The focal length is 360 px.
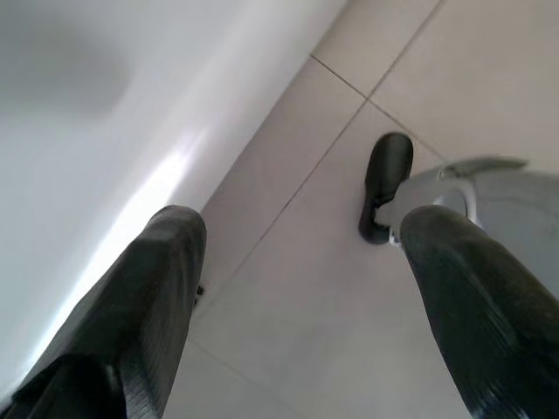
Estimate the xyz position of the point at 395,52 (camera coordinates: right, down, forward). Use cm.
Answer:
(18.1, -25.1, 57.1)

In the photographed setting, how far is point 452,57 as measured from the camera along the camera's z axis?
1.850 ft

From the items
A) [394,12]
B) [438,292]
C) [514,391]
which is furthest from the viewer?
[394,12]

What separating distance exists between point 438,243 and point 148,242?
0.07m

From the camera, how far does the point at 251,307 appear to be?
2.143 feet

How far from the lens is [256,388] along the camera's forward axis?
2.229 feet

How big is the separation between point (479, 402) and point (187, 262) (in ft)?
0.22

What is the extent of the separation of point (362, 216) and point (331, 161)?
111mm

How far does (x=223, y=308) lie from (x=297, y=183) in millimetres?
268

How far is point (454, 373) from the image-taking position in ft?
0.25

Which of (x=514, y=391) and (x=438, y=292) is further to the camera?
(x=438, y=292)

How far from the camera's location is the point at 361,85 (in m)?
0.59

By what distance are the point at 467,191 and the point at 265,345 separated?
1.678 feet

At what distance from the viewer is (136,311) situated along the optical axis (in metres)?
0.06

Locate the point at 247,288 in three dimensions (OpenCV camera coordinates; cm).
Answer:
(-6.4, 14.6, 65.0)

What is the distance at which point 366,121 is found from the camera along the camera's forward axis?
59.5 cm

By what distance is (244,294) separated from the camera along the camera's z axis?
651 millimetres

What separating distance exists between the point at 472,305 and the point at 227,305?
627 millimetres

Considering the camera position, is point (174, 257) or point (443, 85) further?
point (443, 85)

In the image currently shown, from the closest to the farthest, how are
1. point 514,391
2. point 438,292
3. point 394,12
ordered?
point 514,391
point 438,292
point 394,12

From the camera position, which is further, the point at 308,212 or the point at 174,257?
the point at 308,212

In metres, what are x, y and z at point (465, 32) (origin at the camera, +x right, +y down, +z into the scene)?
(0.288, -0.277, 0.555)

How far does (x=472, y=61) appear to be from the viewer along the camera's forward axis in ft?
1.84
